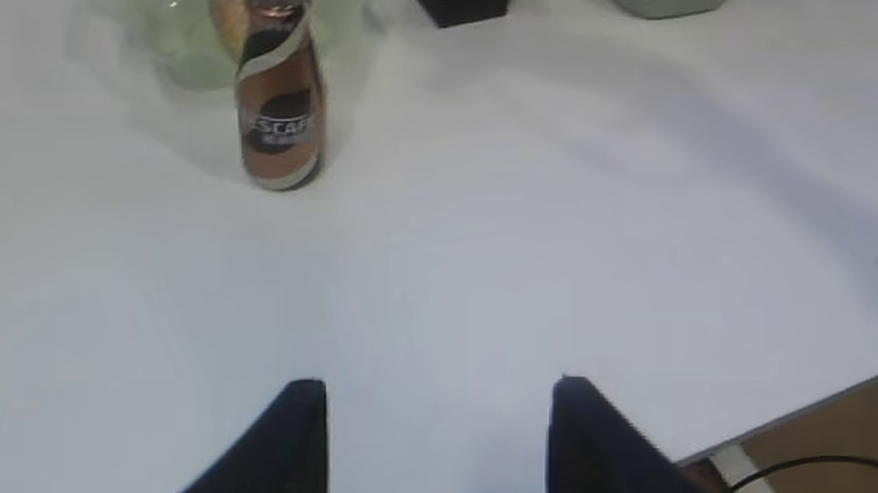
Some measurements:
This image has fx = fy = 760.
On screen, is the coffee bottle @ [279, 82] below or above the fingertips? The coffee bottle @ [279, 82] appears above the fingertips in the photo.
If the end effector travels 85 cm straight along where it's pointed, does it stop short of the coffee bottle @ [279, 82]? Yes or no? no
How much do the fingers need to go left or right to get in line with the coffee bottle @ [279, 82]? Close to 9.3 cm left.
